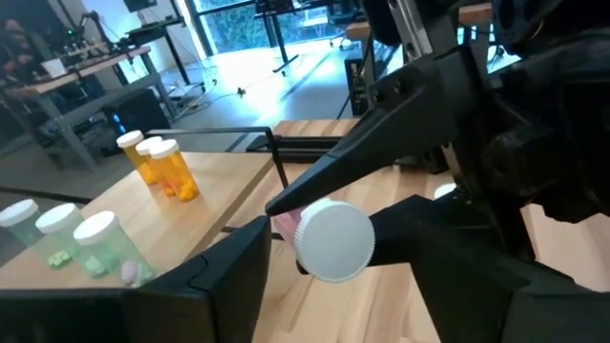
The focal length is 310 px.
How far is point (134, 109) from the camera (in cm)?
285.7
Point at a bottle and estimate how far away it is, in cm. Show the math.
Position in the image: (166, 155)
Edge pixels: (160, 142), (189, 199)
Apparent size = √((189 − 160)² + (199 − 142)²) = 64 px
Physical size ≈ 6.4 cm
Distance = focal length × physical size ÷ apparent size = 310 × 6.4 ÷ 64 = 31.0 cm
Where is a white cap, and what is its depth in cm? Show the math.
Position in the image: (335, 232)
Edge pixels: (323, 280), (346, 203)
Apparent size = √((346 − 323)² + (280 − 203)²) = 80 px
Physical size ≈ 2.6 cm
Distance = focal length × physical size ÷ apparent size = 310 × 2.6 ÷ 80 = 10.1 cm
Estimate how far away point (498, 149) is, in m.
0.11
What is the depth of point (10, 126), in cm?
316.6
